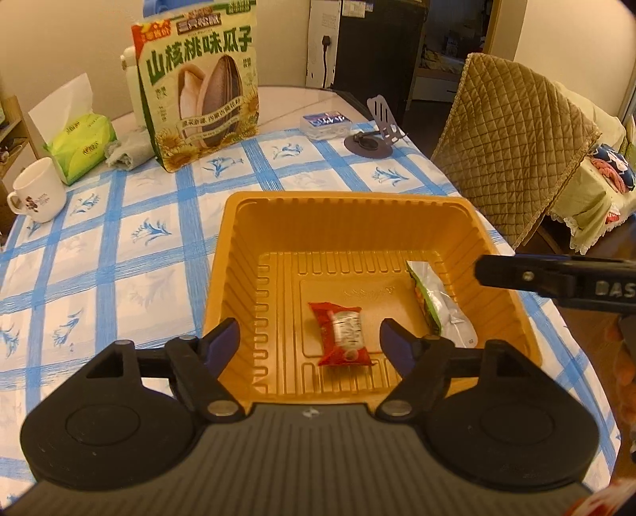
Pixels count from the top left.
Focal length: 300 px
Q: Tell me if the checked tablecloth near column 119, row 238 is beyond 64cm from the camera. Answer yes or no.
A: no
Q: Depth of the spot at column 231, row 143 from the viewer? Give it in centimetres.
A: approximately 48.2cm
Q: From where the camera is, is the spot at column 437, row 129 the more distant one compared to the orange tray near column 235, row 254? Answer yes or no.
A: yes
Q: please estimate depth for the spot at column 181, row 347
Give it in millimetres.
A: approximately 89mm
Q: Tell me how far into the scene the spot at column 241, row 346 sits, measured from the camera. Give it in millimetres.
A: approximately 229mm
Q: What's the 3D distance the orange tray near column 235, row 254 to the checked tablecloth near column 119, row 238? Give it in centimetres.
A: approximately 19.9cm
